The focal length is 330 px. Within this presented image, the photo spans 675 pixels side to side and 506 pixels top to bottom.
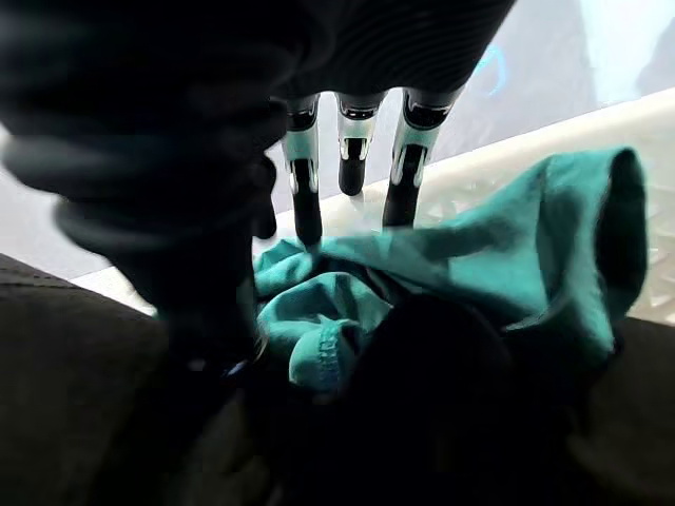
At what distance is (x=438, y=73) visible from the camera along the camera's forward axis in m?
0.08

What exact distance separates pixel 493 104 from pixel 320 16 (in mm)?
381

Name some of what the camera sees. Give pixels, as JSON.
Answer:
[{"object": "teal cloth", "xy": [443, 274]}]

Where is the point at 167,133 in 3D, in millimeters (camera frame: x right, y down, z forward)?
(-23, -21, 50)

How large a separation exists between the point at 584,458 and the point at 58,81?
0.15 metres

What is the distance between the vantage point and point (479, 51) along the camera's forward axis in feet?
0.26

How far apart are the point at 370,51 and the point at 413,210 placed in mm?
90

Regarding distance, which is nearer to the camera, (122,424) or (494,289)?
(122,424)

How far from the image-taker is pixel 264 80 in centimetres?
5.6

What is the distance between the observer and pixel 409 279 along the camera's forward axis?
0.12m

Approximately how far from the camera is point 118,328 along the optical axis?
0.299 ft

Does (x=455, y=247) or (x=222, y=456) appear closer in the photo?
(x=222, y=456)

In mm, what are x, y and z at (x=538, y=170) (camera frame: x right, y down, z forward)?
(76, -35, 117)

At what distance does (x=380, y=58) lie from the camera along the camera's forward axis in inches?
3.00

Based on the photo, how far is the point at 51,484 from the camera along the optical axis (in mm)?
65

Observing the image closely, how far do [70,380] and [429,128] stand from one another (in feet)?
0.42

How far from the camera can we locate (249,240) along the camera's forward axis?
0.08m

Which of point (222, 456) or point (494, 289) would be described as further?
point (494, 289)
